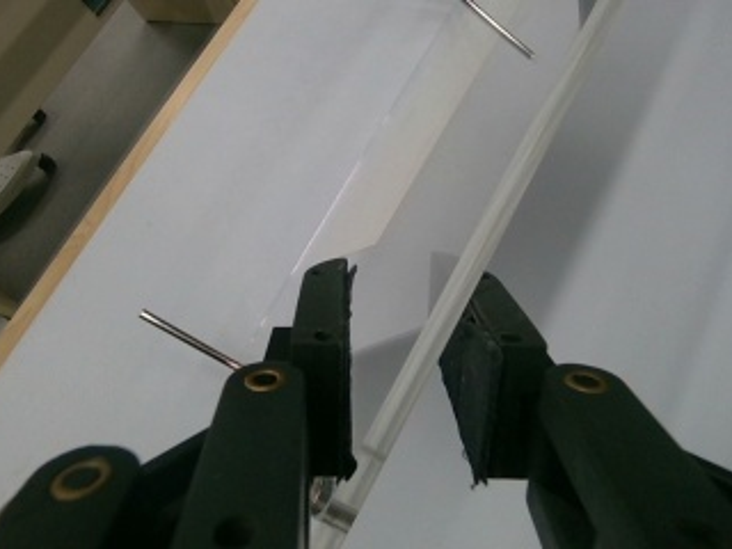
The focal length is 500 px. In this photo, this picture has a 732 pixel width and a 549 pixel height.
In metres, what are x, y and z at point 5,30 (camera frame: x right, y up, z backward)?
(-0.837, 0.566, -1.111)

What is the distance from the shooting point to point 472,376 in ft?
0.28

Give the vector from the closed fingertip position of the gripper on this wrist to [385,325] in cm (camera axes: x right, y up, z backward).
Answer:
(0.6, -2.1, -16.7)

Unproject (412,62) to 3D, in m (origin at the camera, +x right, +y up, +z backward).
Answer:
(0.034, 0.155, -0.366)

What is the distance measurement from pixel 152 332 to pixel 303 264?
12.3 centimetres

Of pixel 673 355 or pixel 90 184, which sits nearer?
pixel 673 355

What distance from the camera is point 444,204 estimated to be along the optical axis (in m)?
0.30

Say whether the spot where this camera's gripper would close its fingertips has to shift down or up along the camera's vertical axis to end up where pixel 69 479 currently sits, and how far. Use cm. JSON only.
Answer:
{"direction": "down", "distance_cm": 1.7}

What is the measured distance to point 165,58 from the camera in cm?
168.3

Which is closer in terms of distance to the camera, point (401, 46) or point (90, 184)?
point (401, 46)

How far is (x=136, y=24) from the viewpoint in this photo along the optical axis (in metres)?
1.87

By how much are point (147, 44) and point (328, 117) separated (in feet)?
5.73

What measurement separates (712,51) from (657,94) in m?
0.04

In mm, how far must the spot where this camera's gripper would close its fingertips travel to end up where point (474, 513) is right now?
157

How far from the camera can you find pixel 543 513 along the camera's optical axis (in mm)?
73

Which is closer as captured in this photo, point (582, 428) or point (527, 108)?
point (582, 428)

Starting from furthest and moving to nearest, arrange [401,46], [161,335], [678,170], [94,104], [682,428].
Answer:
[94,104] → [401,46] → [161,335] → [678,170] → [682,428]

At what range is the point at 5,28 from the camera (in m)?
1.11

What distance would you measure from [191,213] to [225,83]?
13.8 centimetres

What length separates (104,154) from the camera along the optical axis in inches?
61.65

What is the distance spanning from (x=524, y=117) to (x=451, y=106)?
0.05 meters

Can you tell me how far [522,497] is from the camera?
0.728ft

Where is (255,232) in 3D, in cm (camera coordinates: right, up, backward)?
(-7.9, 3.0, -35.1)

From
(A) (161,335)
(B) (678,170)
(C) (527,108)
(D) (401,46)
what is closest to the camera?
(B) (678,170)

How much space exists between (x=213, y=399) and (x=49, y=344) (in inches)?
6.96

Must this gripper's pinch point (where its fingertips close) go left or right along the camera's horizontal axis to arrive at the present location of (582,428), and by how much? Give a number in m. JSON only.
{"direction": "right", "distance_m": 0.022}

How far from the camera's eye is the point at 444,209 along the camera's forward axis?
29.9 centimetres
